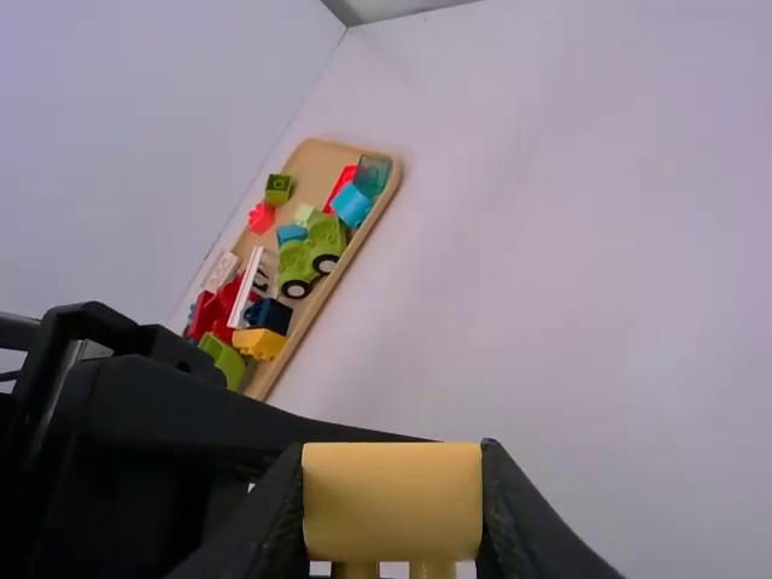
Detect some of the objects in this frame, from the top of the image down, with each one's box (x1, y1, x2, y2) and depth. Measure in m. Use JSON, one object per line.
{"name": "wooden tray", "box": [232, 139, 402, 400], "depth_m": 0.609}
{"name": "teal translucent toy block", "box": [353, 154, 392, 199], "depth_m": 0.475}
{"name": "red toy block", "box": [323, 165, 358, 215], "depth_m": 0.513}
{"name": "green toy block", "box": [265, 174, 292, 206], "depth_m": 0.621}
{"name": "blue toy block", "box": [331, 182, 374, 228], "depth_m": 0.461}
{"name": "red toy block", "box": [248, 201, 275, 235], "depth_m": 0.622}
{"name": "green toy block", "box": [294, 203, 318, 229], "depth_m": 0.507}
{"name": "green toy car", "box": [279, 212, 347, 299], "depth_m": 0.480}
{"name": "blue toy block", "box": [276, 223, 308, 247], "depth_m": 0.520}
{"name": "white toy block", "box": [227, 246, 279, 329], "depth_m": 0.507}
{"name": "white toy block", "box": [201, 251, 240, 293], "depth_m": 0.668}
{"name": "red toy block", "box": [217, 271, 244, 320], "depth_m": 0.550}
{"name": "red toy block", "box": [188, 291, 221, 341], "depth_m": 0.587}
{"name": "blue toy block", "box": [244, 298, 293, 335], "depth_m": 0.466}

